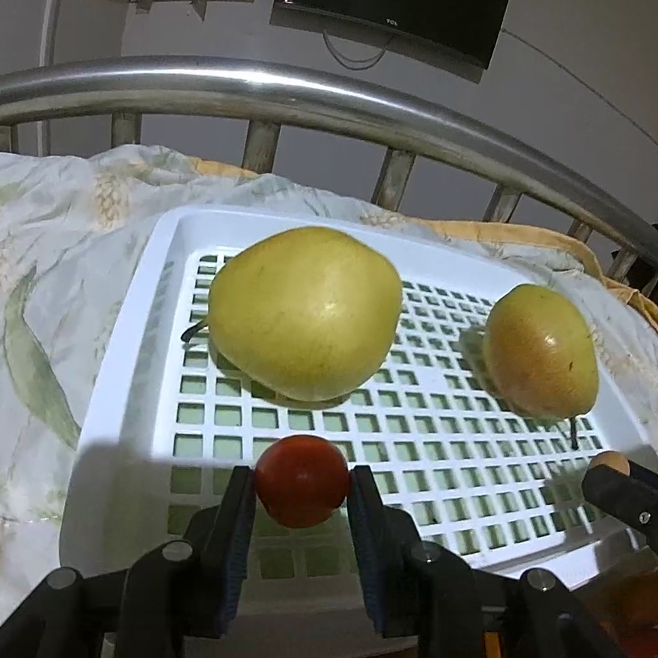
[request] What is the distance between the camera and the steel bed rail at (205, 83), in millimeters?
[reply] 261
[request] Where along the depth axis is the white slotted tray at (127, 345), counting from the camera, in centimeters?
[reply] 14.2
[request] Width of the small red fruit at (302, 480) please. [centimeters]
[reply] 2.9
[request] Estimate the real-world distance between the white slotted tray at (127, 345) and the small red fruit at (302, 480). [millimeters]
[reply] 86
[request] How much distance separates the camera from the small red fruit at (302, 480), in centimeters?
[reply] 10.9
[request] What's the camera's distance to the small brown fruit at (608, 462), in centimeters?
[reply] 13.9
